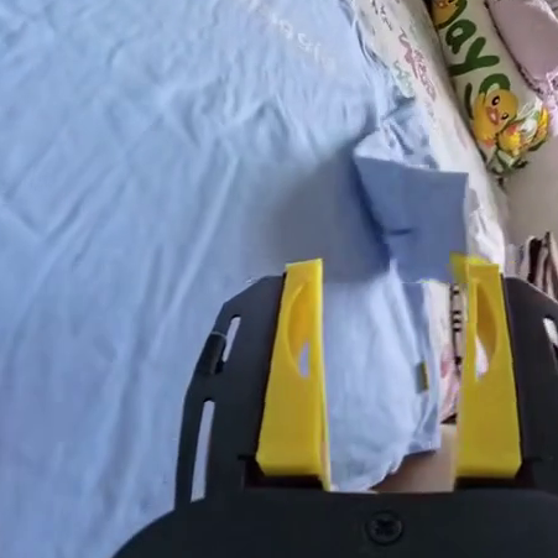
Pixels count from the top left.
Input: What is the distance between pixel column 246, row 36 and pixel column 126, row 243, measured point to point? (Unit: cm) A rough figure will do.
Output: 28 cm.
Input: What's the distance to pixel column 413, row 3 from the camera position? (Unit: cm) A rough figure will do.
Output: 113 cm.
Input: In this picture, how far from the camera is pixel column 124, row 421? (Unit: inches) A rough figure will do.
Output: 8 in.
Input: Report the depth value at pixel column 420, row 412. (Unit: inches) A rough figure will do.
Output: 18 in.
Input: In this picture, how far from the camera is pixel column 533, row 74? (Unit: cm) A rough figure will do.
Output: 97 cm.
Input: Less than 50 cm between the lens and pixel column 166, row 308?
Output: Yes.
